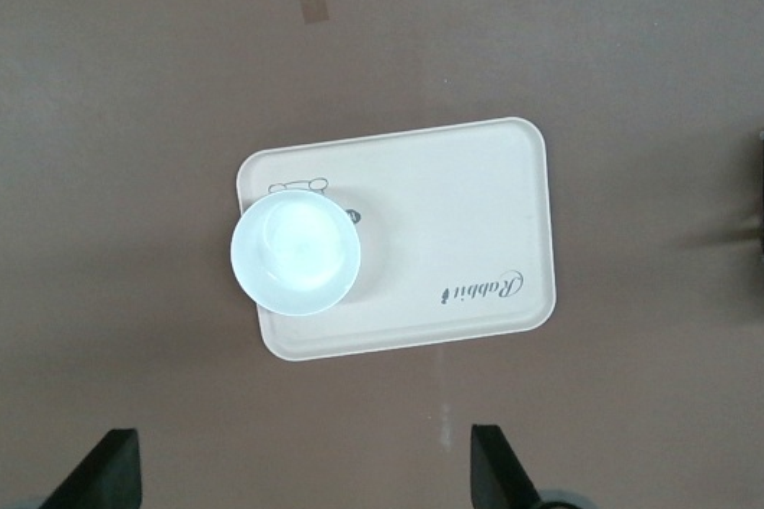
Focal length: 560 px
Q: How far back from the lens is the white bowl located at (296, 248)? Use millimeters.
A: ~554 mm
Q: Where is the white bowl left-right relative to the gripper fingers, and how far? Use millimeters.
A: Left: 37 mm
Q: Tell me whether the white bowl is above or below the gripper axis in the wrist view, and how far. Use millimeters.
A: Up: 5 mm
